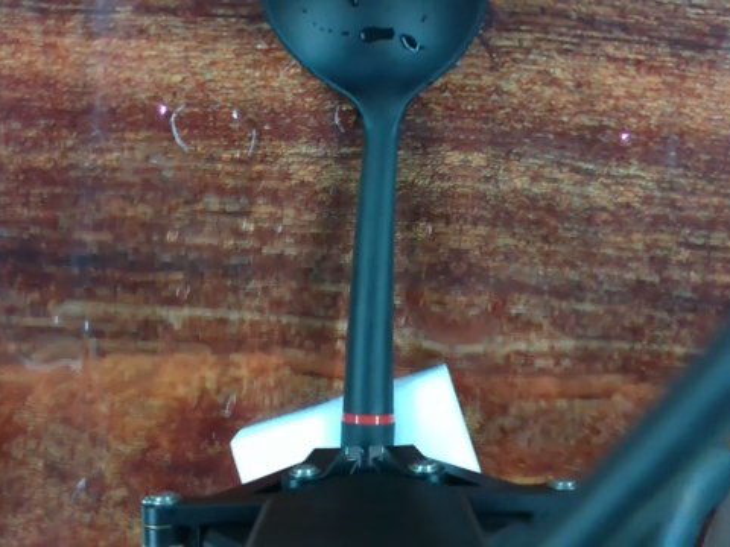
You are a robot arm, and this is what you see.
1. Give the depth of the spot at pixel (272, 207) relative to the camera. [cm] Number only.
33.0
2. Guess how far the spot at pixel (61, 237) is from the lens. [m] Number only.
0.332
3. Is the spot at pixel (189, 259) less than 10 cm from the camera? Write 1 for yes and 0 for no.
0
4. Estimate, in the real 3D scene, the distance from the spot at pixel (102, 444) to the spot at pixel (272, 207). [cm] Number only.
13.9
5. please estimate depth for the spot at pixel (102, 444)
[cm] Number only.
32.8
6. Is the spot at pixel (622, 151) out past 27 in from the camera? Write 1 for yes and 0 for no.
0
